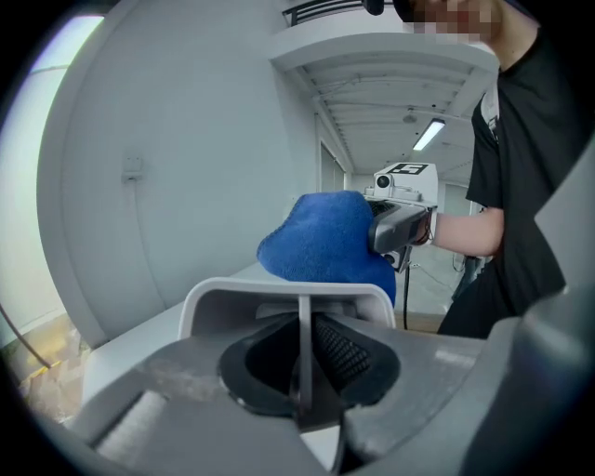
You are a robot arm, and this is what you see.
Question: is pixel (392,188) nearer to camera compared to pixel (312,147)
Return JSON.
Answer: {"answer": true}

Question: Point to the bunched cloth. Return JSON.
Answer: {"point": [321, 246]}

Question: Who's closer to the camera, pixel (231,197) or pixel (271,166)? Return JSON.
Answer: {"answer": "pixel (231,197)"}

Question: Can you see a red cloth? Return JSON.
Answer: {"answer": false}

